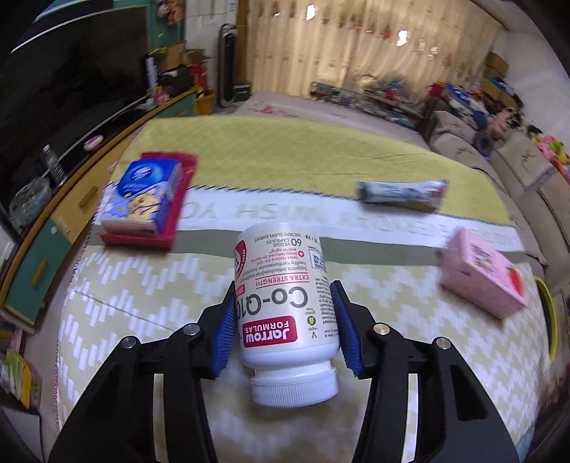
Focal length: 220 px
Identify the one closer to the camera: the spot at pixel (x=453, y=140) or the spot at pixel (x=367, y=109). the spot at pixel (x=453, y=140)
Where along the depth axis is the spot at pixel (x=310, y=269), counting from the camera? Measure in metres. around 0.090m
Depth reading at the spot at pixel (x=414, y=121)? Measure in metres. around 1.826m
